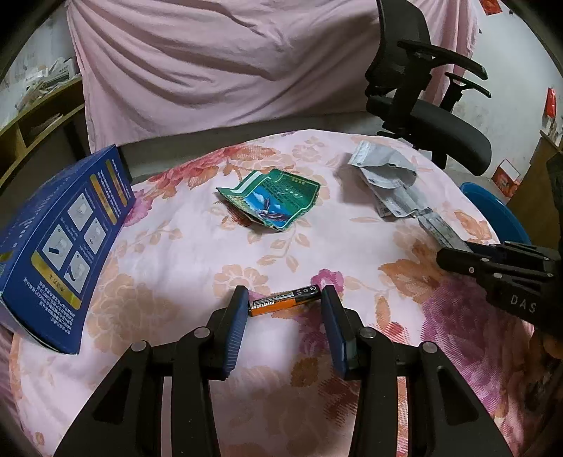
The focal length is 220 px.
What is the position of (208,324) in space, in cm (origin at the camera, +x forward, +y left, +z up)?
(8.5, 3.2, -3.8)

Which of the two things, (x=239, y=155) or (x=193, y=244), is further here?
(x=239, y=155)

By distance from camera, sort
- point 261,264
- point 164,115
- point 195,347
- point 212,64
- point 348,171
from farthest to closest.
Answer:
point 164,115, point 212,64, point 348,171, point 261,264, point 195,347

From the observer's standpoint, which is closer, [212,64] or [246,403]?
[246,403]

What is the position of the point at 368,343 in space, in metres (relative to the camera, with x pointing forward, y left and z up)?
(0.069, -0.032, -0.040)

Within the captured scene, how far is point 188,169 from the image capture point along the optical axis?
9.15 inches

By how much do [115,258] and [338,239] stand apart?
0.610ft

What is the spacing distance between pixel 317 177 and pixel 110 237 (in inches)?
8.45

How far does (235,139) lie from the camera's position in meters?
1.003

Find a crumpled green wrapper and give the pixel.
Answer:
(273, 200)

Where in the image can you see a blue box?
[60, 243]

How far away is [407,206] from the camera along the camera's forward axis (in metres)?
0.186

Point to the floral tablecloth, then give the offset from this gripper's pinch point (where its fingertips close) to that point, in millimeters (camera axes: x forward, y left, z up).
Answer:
[176, 253], offset (13, 77, 23)

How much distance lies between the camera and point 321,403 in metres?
0.082

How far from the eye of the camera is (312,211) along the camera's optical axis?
0.614ft

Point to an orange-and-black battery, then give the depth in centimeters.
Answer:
(284,301), 11.7 centimeters

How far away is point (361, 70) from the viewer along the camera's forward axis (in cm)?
70.8

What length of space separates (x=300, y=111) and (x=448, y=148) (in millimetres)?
674

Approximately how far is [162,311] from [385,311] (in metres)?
0.140

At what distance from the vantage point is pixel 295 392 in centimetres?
8.7

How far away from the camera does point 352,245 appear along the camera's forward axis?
0.161 meters
